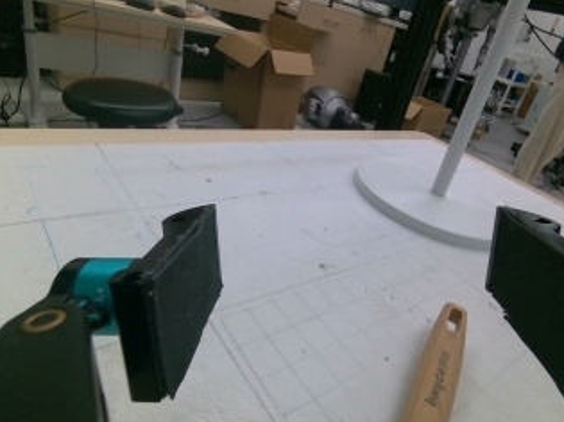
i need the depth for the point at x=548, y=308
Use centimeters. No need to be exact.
7cm
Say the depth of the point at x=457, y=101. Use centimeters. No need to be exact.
350cm
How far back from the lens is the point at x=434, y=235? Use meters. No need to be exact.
0.38m
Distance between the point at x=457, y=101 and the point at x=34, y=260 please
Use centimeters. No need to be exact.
386cm
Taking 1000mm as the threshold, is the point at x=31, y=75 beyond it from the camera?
yep
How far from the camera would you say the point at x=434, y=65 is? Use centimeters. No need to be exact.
346cm
